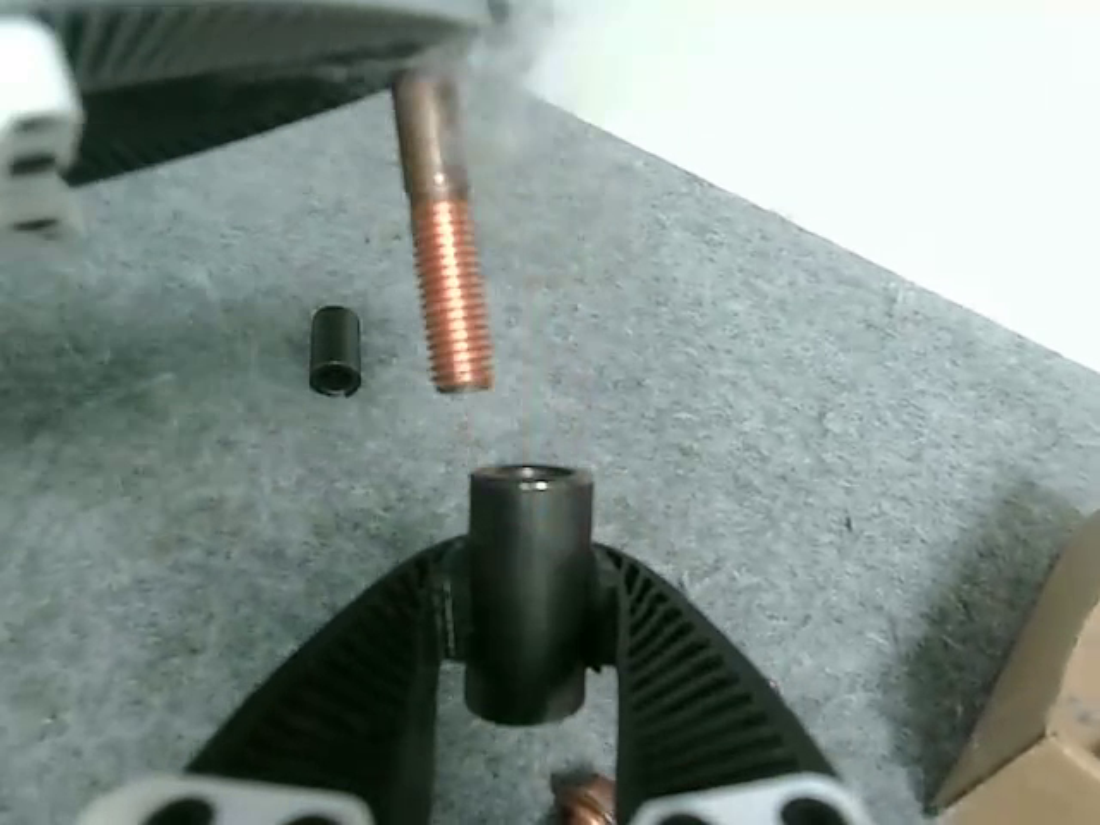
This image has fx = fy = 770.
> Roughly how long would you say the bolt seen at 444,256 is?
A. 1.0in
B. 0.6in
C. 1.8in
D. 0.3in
C.
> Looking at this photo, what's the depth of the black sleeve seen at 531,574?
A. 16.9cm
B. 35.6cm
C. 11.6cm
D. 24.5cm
C.
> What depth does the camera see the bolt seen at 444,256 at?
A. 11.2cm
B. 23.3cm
A.
